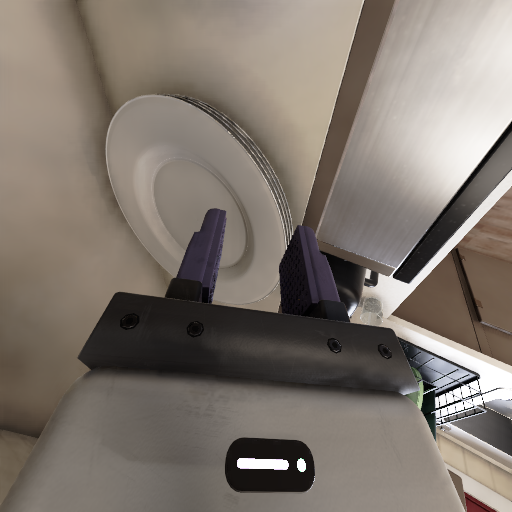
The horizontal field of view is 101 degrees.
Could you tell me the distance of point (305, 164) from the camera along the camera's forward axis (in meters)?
0.196

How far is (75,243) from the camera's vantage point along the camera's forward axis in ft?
0.977

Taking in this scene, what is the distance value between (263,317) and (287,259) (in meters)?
0.064

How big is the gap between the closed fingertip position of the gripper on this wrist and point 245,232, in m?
0.119

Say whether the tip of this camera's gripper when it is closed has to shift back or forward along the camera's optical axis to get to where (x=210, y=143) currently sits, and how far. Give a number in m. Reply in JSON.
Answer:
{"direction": "forward", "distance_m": 0.053}

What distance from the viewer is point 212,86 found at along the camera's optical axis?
19.6cm

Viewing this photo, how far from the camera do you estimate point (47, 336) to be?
312 millimetres

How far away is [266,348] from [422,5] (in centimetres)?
34.6

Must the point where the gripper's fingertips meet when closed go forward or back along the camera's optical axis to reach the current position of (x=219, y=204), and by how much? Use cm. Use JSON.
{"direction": "forward", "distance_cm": 11.1}

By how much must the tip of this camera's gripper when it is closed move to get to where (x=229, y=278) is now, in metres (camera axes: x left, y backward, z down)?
(0.038, -0.169, 0.042)

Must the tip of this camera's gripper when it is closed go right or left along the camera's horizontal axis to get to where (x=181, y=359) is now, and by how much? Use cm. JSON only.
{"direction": "left", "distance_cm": 1.9}

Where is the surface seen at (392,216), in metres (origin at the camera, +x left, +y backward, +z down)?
(-0.211, -0.322, -0.061)

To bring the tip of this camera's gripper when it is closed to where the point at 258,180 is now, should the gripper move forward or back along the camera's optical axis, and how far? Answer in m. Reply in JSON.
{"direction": "forward", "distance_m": 0.049}

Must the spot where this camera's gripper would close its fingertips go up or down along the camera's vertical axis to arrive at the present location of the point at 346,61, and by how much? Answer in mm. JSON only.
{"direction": "up", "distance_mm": 125}

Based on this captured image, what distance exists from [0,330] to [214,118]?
1.187 ft

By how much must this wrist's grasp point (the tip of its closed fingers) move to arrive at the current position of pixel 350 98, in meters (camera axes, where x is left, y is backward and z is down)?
(-0.070, -0.023, -0.107)

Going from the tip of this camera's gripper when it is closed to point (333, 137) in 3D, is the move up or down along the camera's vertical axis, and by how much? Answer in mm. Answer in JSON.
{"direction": "up", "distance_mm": 89}

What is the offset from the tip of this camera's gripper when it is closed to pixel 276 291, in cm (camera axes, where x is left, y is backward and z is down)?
(-3.2, -19.1, 6.4)

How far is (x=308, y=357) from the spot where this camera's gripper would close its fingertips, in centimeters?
8.1

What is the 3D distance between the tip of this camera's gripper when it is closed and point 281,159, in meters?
0.115
